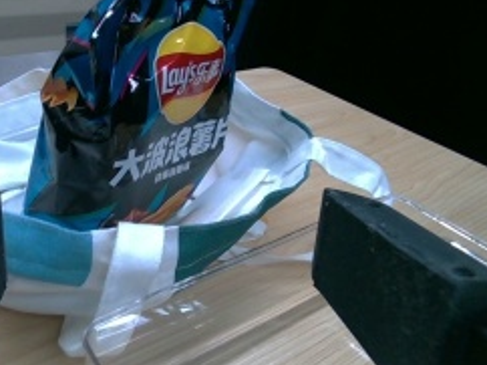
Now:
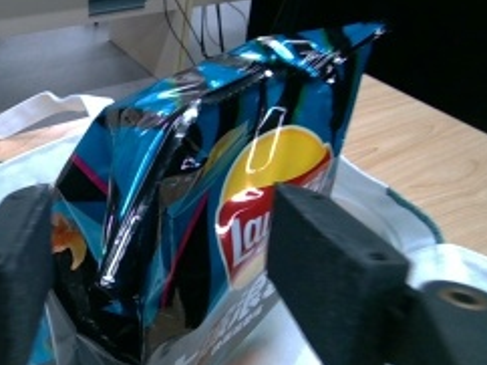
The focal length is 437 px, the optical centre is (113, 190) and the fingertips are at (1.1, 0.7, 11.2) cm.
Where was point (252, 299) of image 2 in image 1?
[181, 148]
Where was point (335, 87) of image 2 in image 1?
[226, 13]
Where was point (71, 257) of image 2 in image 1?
[67, 105]
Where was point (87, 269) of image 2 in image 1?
[78, 105]
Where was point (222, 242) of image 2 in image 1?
[157, 79]
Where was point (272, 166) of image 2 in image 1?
[187, 42]
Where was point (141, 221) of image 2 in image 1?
[103, 39]
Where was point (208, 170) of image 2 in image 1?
[146, 31]
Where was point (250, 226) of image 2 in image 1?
[172, 72]
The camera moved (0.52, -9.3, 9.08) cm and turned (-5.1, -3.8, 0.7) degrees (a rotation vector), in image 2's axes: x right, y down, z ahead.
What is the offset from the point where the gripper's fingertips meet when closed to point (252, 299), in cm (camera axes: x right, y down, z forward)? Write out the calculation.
Same point in image 1: (181, 148)
Lens distortion: small
Without the rotation = (181, 148) rotated by (5.1, 3.8, -0.7) degrees = (211, 106)
Parallax in y = 106 - 299 = -193 px
Pixels from centre = 106 - 190 = -84 px
Depth = (focal length · move down - pixels from centre · move ahead) / parallax = (437 · (-9.3) - (-84) · 9.08) / (-193) = (-4064.1 - (-762.72)) / (-193) = -3301.38 / (-193) = 17.1 cm
Right of the camera = (x - centre x) · depth / focal length = (252 - 113) · 17.1 / 437 = 5.4 cm
Down from the camera = (y - centre y) · depth / focal length = (299 - 190) · 17.1 / 437 = 4.3 cm
Offset = (right, down, depth) - fingertips = (5.4, 4.3, 17.1) - (1.1, 0.7, 11.2) = (4.3, 3.6, 5.9) cm
If I closed now, would that point be between the fingertips? no
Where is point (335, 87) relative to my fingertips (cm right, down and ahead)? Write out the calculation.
Same point in image 1: (226, 13)
Lens distortion: small
Without the rotation = (226, 13) rotated by (5.1, 3.8, -0.7) degrees = (260, -40)
Parallax in y = -40 - 87 = -127 px
Pixels from centre = -40 - 190 = -230 px
Depth = (focal length · move down - pixels from centre · move ahead) / parallax = (437 · (-9.3) - (-230) · 9.08) / (-127) = (-4064.1 - (-2088.4)) / (-127) = -1975.7 / (-127) = 15.6 cm
Right of the camera = (x - centre x) · depth / focal length = (335 - 113) · 15.6 / 437 = 7.9 cm
Down from the camera = (y - centre y) · depth / focal length = (87 - 190) · 15.6 / 437 = -3.7 cm
Offset = (right, down, depth) - fingertips = (7.9, -3.7, 15.6) - (1.1, 0.7, 11.2) = (6.8, -4.4, 4.4) cm
If I closed now, would that point be between the fingertips? no
